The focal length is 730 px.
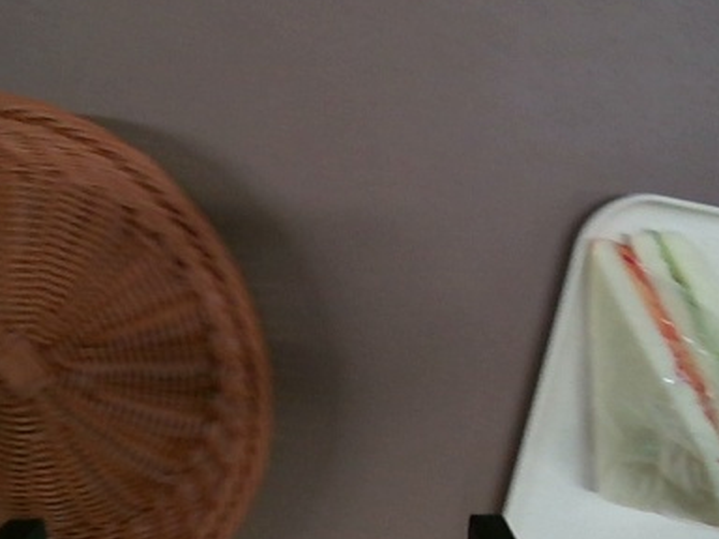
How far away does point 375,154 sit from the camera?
1.250 ft

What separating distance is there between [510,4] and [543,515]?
278 mm

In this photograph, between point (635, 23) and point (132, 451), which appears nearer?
point (635, 23)

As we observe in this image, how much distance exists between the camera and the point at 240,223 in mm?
392

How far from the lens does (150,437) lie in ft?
1.33

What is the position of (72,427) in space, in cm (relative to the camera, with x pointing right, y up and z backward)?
(-16.4, -9.0, -40.9)

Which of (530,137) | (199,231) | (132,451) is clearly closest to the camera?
(199,231)

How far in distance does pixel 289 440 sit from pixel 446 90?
0.698 feet

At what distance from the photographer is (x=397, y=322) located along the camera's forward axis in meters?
0.40

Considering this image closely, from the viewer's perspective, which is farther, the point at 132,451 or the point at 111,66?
the point at 132,451

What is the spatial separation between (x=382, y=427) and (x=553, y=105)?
197 mm

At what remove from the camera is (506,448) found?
41.0 cm

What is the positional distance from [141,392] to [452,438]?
6.95 inches

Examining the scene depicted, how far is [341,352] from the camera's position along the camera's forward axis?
1.326 ft

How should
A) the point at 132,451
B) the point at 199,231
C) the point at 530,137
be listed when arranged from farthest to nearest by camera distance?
the point at 132,451 > the point at 530,137 > the point at 199,231

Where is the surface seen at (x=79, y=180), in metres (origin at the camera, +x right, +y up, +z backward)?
(-0.145, 0.046, -0.373)

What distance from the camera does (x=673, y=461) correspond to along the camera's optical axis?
0.40 meters

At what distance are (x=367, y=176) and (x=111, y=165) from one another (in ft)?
0.42

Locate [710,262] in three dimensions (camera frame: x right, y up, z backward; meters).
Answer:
(0.182, 0.003, -0.379)

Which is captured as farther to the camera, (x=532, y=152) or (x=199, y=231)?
(x=532, y=152)

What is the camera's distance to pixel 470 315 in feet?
1.30

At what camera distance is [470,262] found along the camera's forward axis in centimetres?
39.0

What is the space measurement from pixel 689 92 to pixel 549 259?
0.351 ft
